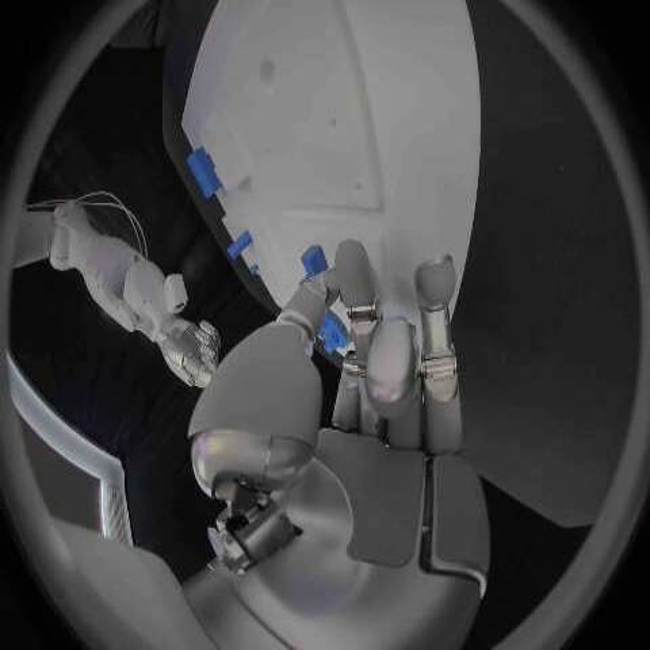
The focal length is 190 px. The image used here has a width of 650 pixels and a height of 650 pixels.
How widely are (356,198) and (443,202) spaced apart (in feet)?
0.175

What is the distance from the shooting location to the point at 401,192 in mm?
94

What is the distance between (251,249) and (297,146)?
0.682 ft

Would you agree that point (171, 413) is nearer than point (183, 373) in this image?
No

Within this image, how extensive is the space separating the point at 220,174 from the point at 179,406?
1.413 meters

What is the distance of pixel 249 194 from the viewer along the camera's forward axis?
0.191m

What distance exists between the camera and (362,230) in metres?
0.125

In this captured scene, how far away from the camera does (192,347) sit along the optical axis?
0.898ft

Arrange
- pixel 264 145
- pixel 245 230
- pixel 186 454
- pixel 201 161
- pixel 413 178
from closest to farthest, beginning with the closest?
pixel 413 178 < pixel 264 145 < pixel 201 161 < pixel 245 230 < pixel 186 454

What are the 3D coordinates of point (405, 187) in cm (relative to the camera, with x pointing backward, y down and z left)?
(-9.0, -6.3, -4.3)

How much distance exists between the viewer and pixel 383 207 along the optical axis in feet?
0.357

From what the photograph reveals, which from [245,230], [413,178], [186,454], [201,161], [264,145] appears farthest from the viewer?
[186,454]

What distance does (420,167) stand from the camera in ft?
0.252

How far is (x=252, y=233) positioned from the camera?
0.798ft

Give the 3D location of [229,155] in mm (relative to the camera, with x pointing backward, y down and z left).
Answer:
(-149, -146, 106)

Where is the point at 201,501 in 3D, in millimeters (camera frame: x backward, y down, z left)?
(-653, 722, 661)

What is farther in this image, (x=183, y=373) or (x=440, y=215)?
(x=183, y=373)

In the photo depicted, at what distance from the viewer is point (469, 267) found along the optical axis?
9.4cm

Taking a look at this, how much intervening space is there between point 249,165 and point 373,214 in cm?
13.8

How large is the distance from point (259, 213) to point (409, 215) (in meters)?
0.178

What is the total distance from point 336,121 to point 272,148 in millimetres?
69

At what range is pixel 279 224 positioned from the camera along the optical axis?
191mm
